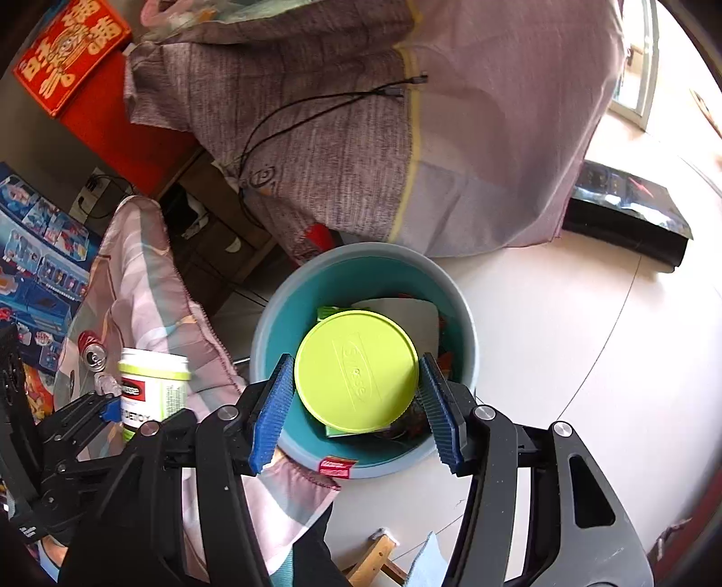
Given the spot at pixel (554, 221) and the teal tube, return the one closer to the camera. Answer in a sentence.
There isn't a teal tube in this view.
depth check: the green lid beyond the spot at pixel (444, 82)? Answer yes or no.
No.
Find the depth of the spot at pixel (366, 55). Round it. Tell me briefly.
33 centimeters from the camera.
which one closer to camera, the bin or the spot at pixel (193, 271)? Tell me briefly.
Should be the bin.
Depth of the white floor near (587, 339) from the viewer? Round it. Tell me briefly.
Depth: 49 centimeters.
